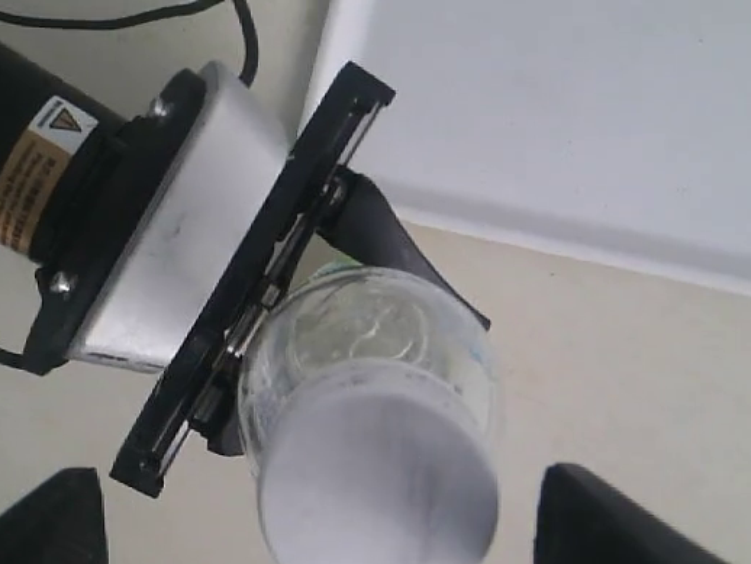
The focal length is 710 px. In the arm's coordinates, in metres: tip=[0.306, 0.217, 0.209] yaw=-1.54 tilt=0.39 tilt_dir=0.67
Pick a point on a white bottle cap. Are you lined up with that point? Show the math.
White bottle cap: at (374, 509)
Where the gripper would land: (324, 520)
Error right in the image ≈ 0.010 m
Error up in the image ≈ 0.009 m
Image right, in the arm's axes = (cos(yaw), sin(yaw)) = (cos(-1.54), sin(-1.54)) = (0.031, -1.000)
Image up, in the arm's axes = (-sin(yaw), cos(yaw)) = (1.000, 0.031)
Move = error right × image right + error up × image up = 0.010 × (0.031, -1.000) + 0.009 × (1.000, 0.031) = (0.009, -0.010) m
New position = tip + move = (0.306, 0.217) + (0.009, -0.010) = (0.315, 0.207) m
Distance to move = √(0.009² + (-0.010)²) = 0.013 m
Lined up (within 0.02 m)? 0.013 < 0.02, so yes
